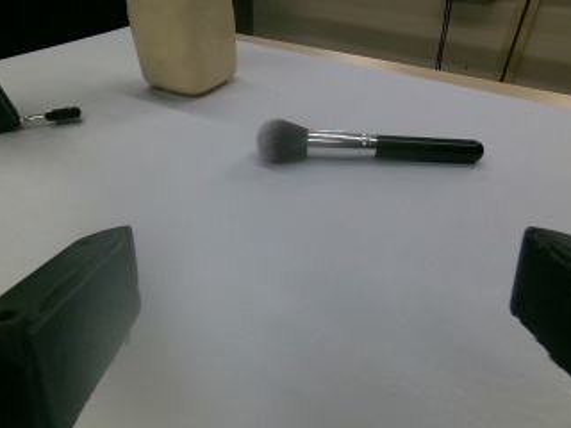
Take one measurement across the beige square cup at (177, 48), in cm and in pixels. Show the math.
Physical span ≈ 9.5 cm
Edge pixels: (136, 48), (234, 48)
Apparent span = 234 − 136 = 98 px
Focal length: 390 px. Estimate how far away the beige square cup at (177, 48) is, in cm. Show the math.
Depth = focal length × physical span ÷ apparent span = 390 × 9.5 ÷ 98 = 37.8 cm
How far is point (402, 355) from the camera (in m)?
0.166
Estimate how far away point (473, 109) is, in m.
0.360
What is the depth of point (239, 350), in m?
0.169
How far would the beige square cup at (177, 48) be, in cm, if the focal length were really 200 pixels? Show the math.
Depth = focal length × physical span ÷ apparent span = 200 × 9.5 ÷ 98 = 19.4 cm
